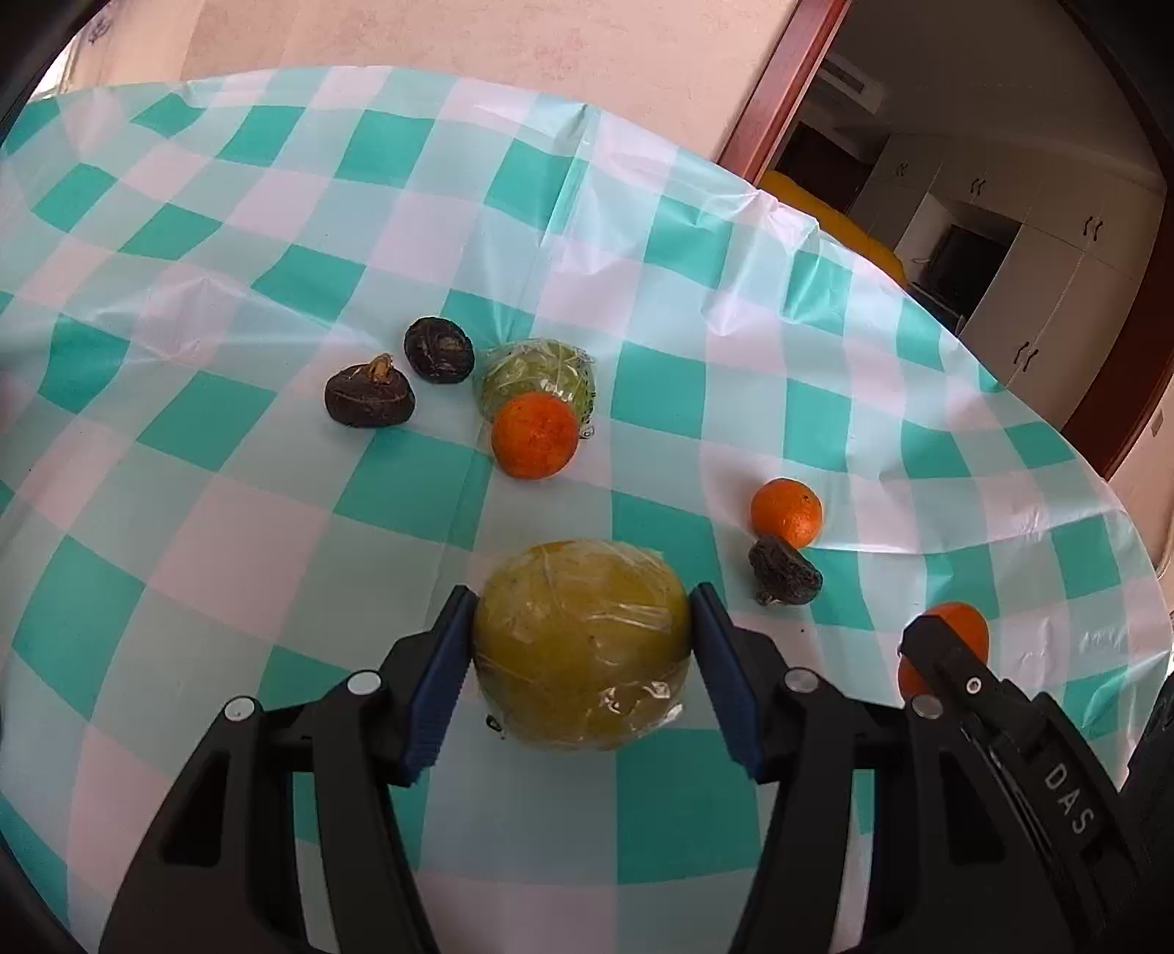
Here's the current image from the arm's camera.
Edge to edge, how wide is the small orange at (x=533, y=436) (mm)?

I'd say 38 millimeters.

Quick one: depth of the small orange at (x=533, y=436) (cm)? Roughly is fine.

Roughly 19 centimeters.

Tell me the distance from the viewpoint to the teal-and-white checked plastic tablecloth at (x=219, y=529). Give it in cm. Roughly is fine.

It's about 13 centimeters away.

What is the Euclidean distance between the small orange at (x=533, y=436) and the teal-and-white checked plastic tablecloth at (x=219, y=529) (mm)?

Close to 133 millimeters.

